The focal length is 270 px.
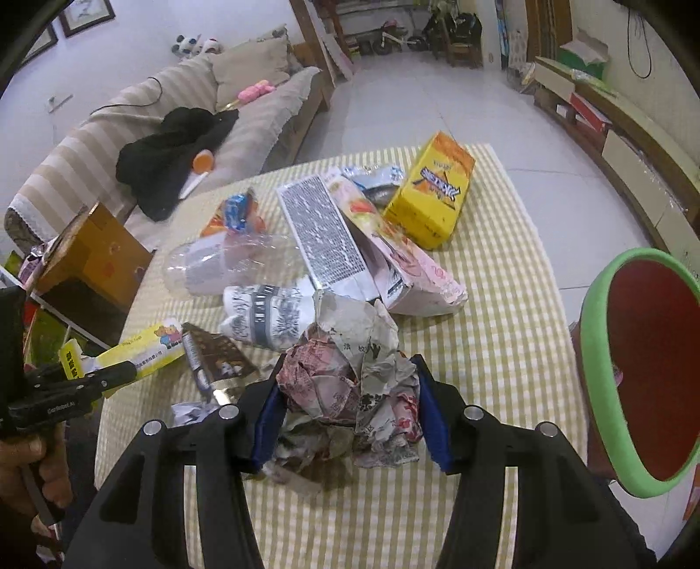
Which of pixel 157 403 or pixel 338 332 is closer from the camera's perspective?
pixel 338 332

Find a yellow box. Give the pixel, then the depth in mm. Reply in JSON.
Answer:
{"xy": [433, 193], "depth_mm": 215}

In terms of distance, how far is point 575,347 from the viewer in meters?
0.162

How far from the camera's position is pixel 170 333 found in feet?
0.725

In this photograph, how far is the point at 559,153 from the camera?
0.912 m

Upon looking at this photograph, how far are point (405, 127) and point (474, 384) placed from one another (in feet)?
4.850

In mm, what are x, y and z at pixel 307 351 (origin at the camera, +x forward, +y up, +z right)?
(94, -20, -16)

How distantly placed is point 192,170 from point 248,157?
166 millimetres

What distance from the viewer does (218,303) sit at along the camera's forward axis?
0.270m

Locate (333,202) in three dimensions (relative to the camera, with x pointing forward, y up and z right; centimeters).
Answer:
(19.2, 6.9, -1.3)

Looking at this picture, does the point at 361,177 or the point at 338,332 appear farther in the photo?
the point at 361,177

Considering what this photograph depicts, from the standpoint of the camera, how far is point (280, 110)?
33.61 inches

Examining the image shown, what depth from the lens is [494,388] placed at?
16.7cm

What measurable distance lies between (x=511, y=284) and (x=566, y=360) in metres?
0.083

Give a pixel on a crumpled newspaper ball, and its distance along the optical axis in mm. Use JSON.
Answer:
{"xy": [355, 377], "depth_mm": 89}

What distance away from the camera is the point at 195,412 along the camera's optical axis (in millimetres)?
166

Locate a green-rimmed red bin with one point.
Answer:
(648,381)

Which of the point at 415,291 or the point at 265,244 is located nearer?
the point at 415,291

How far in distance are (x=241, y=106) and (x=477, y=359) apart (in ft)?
4.958

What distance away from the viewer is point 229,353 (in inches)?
7.92
